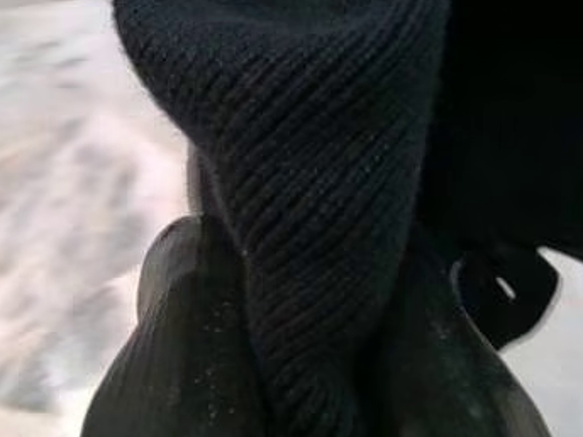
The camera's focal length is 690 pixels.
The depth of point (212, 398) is 5.6 centimeters.
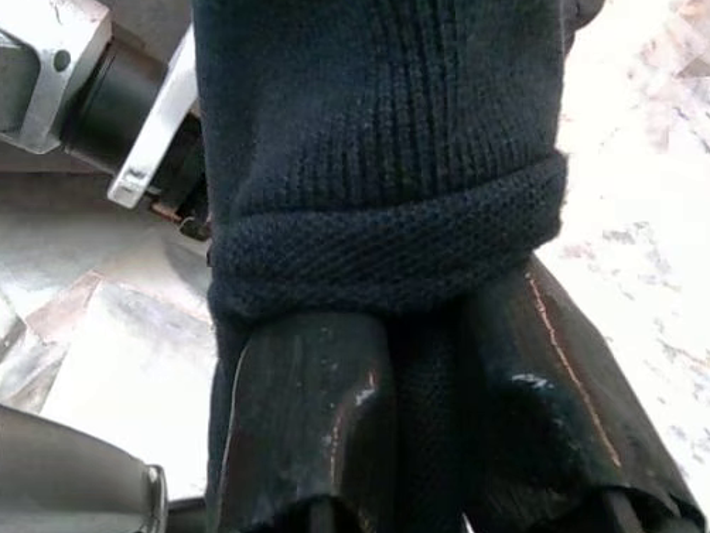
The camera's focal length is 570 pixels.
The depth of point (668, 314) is 99.4 centimeters.
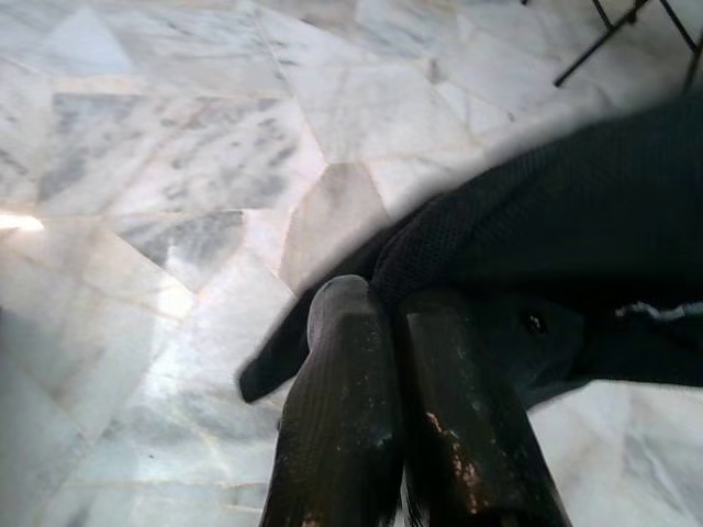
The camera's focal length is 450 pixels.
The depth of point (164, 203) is 81.1 centimeters.
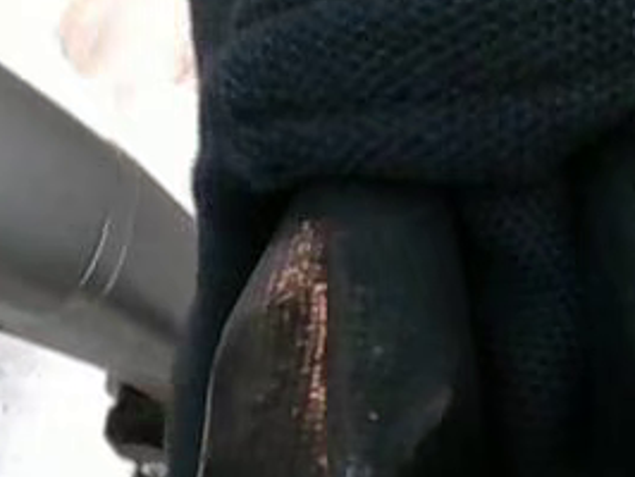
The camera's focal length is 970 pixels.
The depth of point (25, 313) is 36.5 centimeters.
